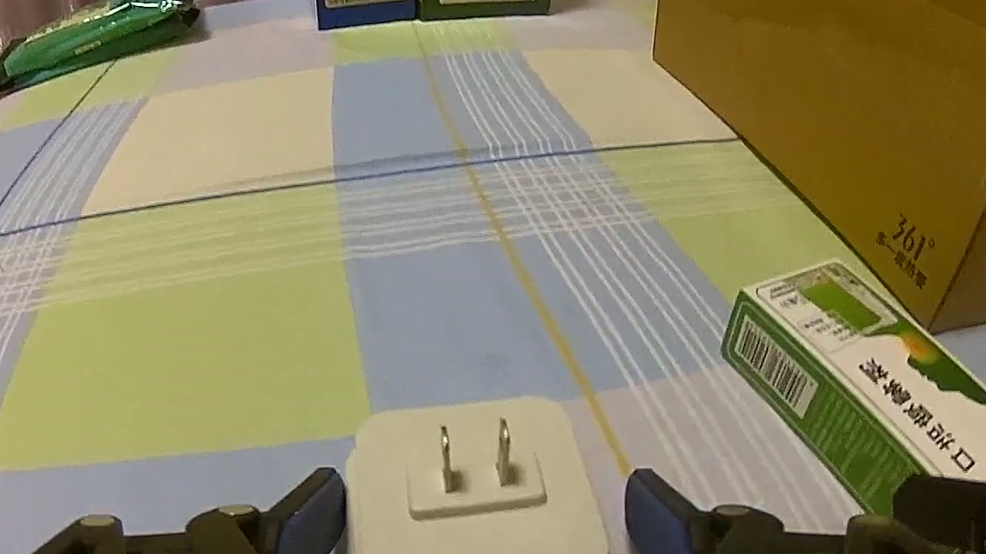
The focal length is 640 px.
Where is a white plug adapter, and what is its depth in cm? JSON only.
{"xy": [481, 522], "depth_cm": 13.2}
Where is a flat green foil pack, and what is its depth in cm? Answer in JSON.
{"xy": [97, 32], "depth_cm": 46.3}
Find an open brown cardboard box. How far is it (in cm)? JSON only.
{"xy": [912, 123], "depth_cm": 21.9}
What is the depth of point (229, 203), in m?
0.299
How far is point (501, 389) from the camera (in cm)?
21.0
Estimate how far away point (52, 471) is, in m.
0.173
